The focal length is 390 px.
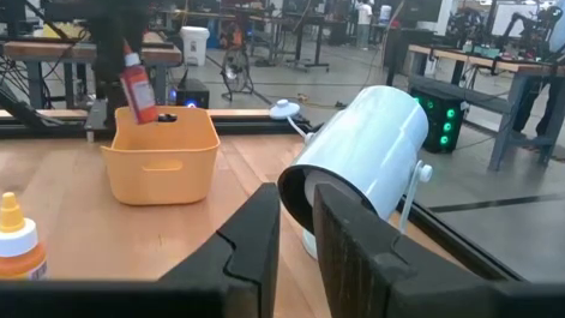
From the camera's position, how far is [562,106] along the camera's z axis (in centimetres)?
312.9

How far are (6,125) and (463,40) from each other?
3.22 m

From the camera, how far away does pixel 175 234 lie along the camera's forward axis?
0.42m

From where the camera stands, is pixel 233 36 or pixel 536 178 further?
pixel 233 36

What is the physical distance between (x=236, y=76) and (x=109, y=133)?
10.629 feet

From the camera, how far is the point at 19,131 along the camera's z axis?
0.62 m

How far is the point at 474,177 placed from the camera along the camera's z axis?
276.4 centimetres

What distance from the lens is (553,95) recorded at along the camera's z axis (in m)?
3.14

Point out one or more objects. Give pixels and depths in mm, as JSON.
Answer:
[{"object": "held bottle", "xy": [137, 88], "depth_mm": 509}, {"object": "tub", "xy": [162, 154], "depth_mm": 439}, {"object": "white cylindrical cup", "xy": [361, 160], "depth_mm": 351}]

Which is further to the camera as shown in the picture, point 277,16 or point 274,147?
point 277,16

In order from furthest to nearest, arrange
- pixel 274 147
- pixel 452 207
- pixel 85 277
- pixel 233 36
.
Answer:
pixel 233 36 → pixel 452 207 → pixel 274 147 → pixel 85 277

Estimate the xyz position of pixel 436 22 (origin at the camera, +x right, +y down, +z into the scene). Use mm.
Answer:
(1234, -1104, 3156)

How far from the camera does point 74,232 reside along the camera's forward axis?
405 mm

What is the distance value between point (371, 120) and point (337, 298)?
1.027 feet

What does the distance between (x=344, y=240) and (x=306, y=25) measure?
15.028ft

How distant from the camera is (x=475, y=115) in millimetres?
3767

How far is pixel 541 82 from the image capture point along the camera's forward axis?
3.05 meters

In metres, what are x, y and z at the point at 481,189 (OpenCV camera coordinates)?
(1.271, 0.189, 2.573)
